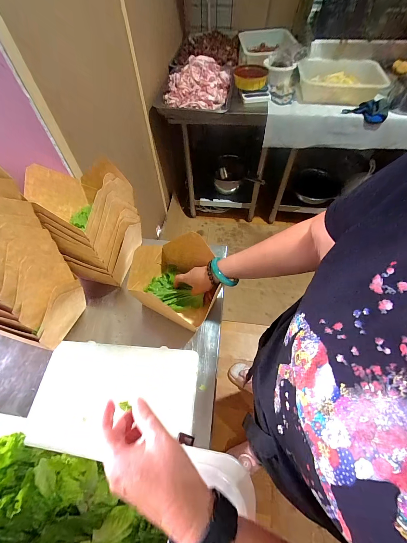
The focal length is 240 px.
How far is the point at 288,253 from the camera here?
0.423m

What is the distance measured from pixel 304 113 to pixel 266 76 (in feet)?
0.926

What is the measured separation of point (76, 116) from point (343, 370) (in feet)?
4.379

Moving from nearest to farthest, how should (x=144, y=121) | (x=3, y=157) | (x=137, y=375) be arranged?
(x=137, y=375) < (x=3, y=157) < (x=144, y=121)

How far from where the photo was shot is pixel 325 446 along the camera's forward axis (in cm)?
19.2

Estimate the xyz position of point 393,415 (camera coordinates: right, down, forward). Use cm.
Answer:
(13.1, 10.0, 16.4)

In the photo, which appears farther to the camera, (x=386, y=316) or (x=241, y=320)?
(x=241, y=320)

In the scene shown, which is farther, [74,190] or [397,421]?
[74,190]

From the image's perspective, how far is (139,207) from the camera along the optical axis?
1.447m

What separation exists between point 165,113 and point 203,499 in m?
1.324

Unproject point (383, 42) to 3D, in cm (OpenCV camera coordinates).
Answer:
(83.6, -106.6, 110.5)

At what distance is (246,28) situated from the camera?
4.983ft

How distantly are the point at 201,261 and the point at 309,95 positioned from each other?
1.032 meters

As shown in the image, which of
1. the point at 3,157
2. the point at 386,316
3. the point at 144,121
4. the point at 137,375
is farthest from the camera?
the point at 144,121

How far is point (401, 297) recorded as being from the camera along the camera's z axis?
0.629 feet

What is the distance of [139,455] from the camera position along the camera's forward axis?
21.3 centimetres

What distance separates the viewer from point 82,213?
1.947 feet

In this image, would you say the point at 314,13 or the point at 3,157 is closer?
the point at 3,157

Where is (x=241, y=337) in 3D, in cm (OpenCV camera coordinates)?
(21.5, 37.6, 135.0)

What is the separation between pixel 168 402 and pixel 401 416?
40.6 cm

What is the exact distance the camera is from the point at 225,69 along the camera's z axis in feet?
4.255

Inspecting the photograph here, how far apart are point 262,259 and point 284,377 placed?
22.0 centimetres

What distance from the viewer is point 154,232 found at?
1.533 meters
